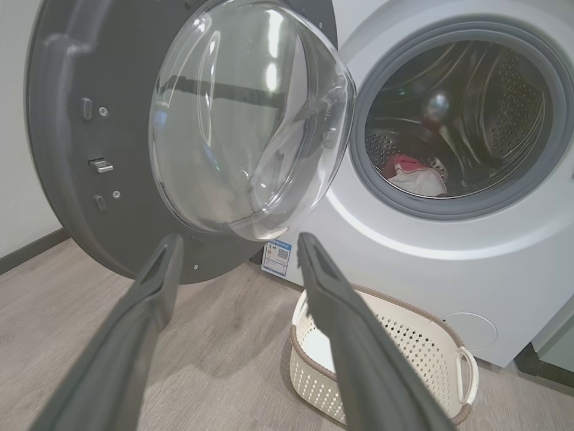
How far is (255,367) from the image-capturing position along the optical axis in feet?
2.049

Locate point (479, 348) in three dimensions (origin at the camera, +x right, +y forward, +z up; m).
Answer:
(0.422, 0.692, -0.293)

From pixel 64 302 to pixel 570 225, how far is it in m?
1.074

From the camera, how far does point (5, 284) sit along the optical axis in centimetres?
70.7

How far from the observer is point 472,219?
1.937 ft

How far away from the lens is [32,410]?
480mm

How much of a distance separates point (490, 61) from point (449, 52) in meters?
0.094

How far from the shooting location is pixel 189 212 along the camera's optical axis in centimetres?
33.0

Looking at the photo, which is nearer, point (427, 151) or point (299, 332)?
point (299, 332)

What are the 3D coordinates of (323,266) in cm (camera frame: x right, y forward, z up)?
(1.0, 8.7, -1.5)

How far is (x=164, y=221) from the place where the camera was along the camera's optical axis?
0.318 meters

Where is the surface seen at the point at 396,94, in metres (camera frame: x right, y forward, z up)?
(0.289, 0.808, 0.322)

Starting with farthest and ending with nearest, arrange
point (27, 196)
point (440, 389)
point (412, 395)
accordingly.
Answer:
point (27, 196)
point (440, 389)
point (412, 395)

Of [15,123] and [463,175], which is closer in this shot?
[15,123]

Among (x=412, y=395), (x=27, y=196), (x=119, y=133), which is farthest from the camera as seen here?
(x=27, y=196)

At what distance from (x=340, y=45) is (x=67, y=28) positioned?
434 mm

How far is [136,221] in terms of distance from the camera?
294 millimetres

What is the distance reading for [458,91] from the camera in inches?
30.43

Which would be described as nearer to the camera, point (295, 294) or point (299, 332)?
point (299, 332)

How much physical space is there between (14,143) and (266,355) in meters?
0.819

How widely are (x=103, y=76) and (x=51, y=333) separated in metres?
0.694

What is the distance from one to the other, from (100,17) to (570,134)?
0.629 m

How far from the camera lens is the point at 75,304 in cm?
69.8
